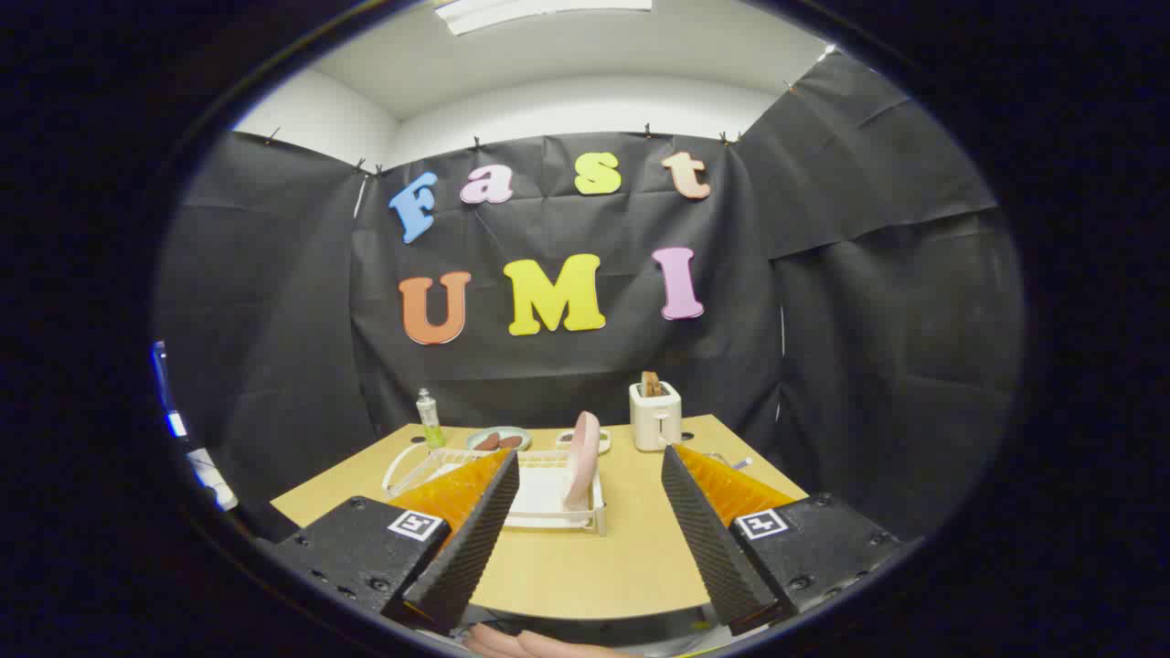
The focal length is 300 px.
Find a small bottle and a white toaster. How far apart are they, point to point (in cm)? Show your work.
Small bottle: pixel (428, 419), depth ≈ 71.2 cm
White toaster: pixel (654, 416), depth ≈ 67.6 cm
Difference in the image plane ≈ 61.9 cm
Depth difference = 71.2 − 67.6 = 3.6 cm
Distance = √(difference in the image plane² + depth difference²) = √(61.9² + 3.6²) = 62.0 cm
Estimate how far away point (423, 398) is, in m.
0.72
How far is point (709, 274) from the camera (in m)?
1.00
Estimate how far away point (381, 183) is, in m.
0.91
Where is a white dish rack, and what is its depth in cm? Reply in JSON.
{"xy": [547, 498], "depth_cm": 48.1}
